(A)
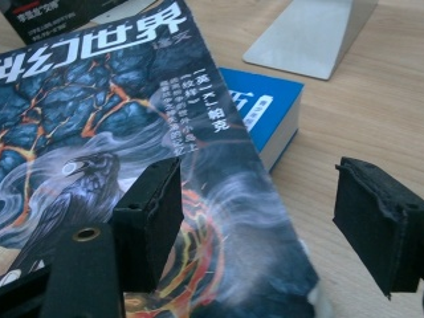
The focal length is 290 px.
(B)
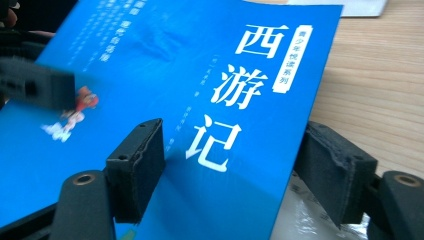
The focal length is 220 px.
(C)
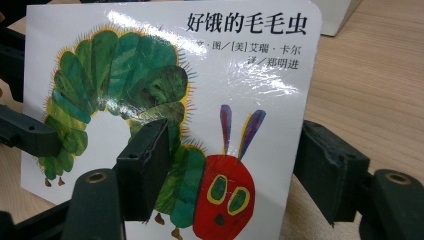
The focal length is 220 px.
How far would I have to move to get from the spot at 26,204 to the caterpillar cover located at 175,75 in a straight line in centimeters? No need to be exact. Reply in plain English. I'd say 16 centimeters.
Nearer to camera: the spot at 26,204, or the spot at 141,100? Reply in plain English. I'd say the spot at 141,100.
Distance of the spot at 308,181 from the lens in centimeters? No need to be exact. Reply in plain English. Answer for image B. The spot at 308,181 sits about 9 centimeters away.
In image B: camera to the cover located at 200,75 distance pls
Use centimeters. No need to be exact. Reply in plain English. That's 14 centimeters.
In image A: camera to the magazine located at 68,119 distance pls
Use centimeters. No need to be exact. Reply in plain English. Looks like 17 centimeters.
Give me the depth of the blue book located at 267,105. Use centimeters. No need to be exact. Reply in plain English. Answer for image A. Maybe 16 centimeters.
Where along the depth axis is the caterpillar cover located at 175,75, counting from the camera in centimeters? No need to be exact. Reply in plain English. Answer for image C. Maybe 9 centimeters.
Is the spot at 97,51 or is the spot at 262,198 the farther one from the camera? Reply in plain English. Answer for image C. The more distant is the spot at 97,51.
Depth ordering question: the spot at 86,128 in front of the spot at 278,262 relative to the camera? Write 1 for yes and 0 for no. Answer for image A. 0
